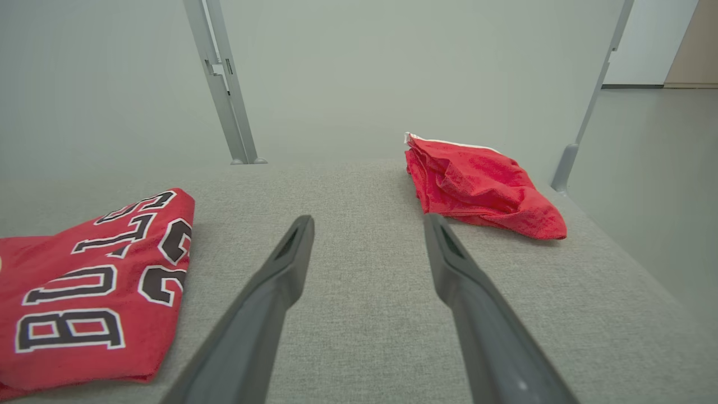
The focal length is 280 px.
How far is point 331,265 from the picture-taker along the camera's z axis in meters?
0.258

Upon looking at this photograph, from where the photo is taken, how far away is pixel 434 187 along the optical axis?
30.3 cm

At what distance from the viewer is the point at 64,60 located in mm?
644

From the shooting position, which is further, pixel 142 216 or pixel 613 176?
pixel 613 176

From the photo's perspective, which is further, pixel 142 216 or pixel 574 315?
pixel 142 216

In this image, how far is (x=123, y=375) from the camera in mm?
169

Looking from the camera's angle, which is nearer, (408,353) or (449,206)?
(408,353)

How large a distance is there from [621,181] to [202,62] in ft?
7.244

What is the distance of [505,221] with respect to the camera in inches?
11.01

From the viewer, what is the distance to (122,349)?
0.575 feet

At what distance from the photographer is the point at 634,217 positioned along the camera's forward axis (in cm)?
136.8

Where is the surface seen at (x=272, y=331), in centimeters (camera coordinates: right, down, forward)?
(-2.3, 3.4, 7.3)

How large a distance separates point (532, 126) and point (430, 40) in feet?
1.269

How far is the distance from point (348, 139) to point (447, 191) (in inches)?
21.20

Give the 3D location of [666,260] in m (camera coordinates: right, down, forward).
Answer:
(1.311, 0.238, 1.128)

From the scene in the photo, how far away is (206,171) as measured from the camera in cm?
44.2

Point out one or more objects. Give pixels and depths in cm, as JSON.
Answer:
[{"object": "garment", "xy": [89, 291], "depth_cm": 18.7}]

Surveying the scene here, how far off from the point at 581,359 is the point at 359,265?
0.578 feet
